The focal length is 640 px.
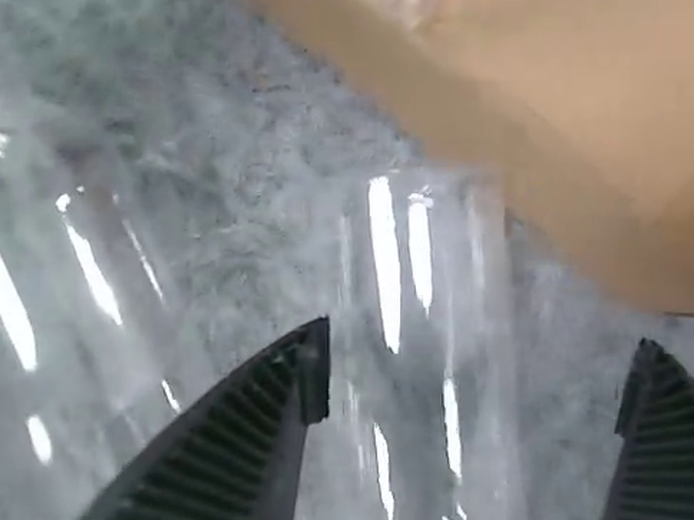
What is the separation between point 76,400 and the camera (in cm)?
15.0

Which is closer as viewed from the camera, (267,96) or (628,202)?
(628,202)

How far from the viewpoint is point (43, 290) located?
0.495ft

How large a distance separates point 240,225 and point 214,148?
0.77 inches

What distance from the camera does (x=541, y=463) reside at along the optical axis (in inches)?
6.18

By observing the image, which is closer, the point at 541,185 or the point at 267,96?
the point at 541,185

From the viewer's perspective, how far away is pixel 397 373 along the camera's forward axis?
0.156 metres

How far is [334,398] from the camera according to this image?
0.510 feet

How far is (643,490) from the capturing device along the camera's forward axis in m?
0.086

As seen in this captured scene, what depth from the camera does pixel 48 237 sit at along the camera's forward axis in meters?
0.152

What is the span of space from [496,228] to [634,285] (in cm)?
3.6

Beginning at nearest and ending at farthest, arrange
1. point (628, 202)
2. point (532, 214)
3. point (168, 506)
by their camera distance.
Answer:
point (168, 506), point (628, 202), point (532, 214)

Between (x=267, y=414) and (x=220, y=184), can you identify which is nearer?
(x=267, y=414)

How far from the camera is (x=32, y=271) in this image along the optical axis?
151 millimetres

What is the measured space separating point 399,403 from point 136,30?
0.109m

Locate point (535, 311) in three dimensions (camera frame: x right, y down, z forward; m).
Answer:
(0.047, 0.013, 0.159)

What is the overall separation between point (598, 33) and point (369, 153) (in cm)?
7.1

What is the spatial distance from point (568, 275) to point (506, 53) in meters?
0.060

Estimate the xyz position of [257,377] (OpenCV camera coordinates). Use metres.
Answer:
(-0.015, 0.020, 0.114)

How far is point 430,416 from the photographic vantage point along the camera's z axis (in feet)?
0.513

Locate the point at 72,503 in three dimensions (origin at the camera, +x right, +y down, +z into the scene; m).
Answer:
(-0.059, 0.053, 0.148)

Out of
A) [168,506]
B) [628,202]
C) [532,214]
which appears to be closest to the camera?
[168,506]
